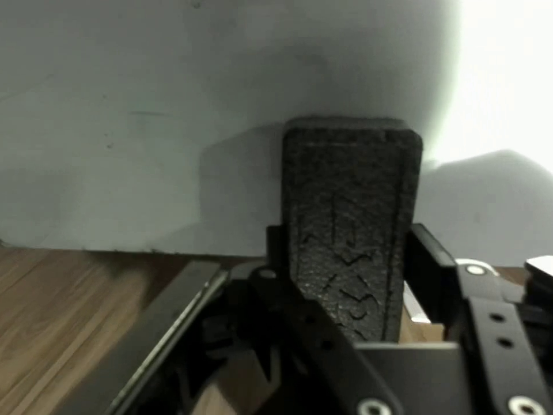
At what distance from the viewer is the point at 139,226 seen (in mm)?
216

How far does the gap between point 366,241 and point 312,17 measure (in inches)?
3.82

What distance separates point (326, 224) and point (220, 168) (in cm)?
6.5

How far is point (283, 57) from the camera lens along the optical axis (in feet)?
0.61

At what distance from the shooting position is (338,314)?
171 mm

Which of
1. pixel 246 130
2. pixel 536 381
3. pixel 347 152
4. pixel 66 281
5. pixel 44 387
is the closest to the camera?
pixel 536 381

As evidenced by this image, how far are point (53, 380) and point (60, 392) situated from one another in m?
0.03

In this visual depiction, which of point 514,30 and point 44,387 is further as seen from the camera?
point 44,387

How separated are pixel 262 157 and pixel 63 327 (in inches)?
21.49

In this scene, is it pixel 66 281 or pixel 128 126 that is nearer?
pixel 128 126

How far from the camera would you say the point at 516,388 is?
0.07 meters

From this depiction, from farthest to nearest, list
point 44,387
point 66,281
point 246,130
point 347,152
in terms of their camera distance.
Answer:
point 66,281, point 44,387, point 246,130, point 347,152

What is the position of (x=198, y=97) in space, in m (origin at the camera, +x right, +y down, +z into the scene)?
(-0.036, -0.051, 0.194)

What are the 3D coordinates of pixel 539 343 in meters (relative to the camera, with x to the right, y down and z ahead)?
(0.072, 0.037, 0.117)

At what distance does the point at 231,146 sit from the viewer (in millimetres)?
199

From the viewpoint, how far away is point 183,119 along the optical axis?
0.647 feet

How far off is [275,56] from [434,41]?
0.07 metres

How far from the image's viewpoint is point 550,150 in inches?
7.42

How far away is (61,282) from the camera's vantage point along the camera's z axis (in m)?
0.73

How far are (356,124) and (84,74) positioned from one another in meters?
0.13

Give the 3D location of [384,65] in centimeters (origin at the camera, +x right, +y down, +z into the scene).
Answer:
(4.7, -6.1, 18.4)

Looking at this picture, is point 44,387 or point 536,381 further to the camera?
point 44,387

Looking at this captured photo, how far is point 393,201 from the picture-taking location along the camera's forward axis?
0.16m
